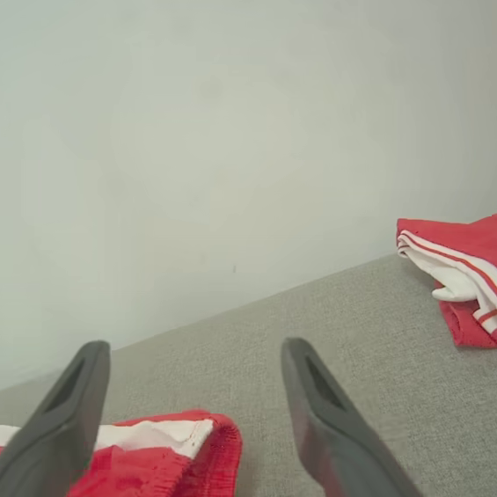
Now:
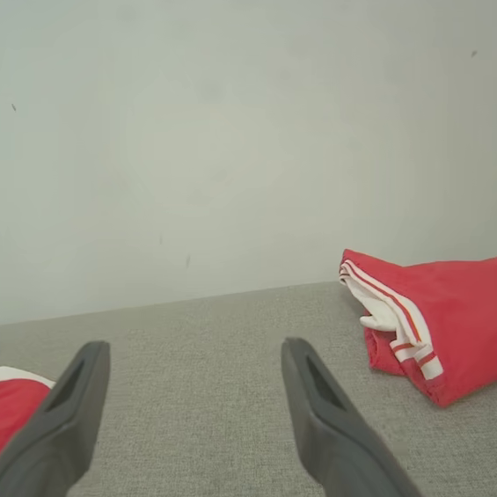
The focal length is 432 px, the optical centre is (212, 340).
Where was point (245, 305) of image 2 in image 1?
[301, 302]
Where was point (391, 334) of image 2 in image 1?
[473, 304]
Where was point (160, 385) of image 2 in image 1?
[229, 405]
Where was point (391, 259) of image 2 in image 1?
[453, 218]
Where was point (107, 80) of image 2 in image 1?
[119, 109]
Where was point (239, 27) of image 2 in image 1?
[237, 20]
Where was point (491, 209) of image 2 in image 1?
out of view
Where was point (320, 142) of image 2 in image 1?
[346, 114]
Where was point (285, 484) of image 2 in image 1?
hidden
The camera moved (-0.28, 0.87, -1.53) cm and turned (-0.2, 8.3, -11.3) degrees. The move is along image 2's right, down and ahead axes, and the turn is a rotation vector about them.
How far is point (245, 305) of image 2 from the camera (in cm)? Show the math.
Same point in image 1: (301, 302)
Lens distortion: small
Without the rotation = (301, 302) rotated by (0.2, -8.3, 11.3) degrees = (243, 313)
Disparity in y = 313 - 305 = 8 px, too small to triangulate
Estimated depth ≈ 44.8 cm
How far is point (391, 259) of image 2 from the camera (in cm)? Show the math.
Same point in image 1: (453, 218)
Lens distortion: small
Without the rotation = (453, 218) rotated by (0.2, -8.3, 11.3) degrees = (395, 265)
Disparity in y = 265 - 259 = 6 px, too small to triangulate
Estimated depth ≈ 61.5 cm
